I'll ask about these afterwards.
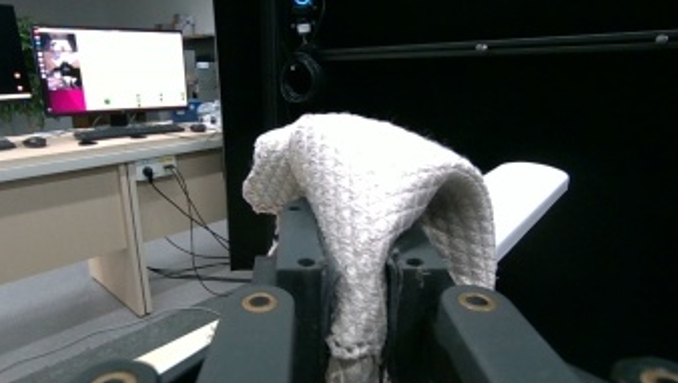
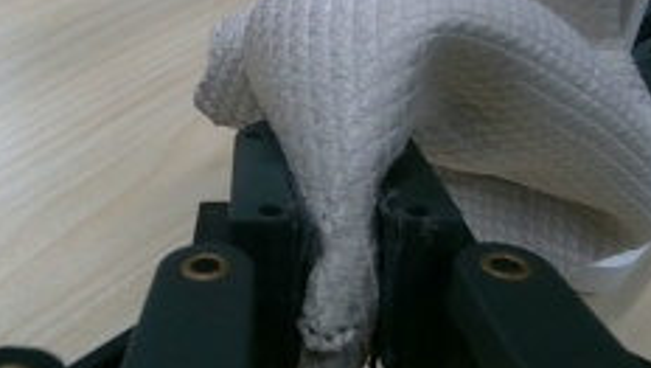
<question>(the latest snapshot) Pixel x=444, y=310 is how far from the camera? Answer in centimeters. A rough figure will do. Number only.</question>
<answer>8</answer>
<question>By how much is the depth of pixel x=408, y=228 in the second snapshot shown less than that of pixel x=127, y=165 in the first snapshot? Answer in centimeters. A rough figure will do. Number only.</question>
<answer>151</answer>
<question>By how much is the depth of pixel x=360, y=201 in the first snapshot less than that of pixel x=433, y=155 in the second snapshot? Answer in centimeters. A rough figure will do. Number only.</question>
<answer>3</answer>
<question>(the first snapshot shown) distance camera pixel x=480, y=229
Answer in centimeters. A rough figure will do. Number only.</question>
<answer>11</answer>
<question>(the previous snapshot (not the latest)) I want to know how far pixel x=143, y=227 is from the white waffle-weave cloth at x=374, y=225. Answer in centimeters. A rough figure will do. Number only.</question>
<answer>181</answer>
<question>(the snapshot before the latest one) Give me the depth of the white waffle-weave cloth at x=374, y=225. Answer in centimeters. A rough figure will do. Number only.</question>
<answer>9</answer>
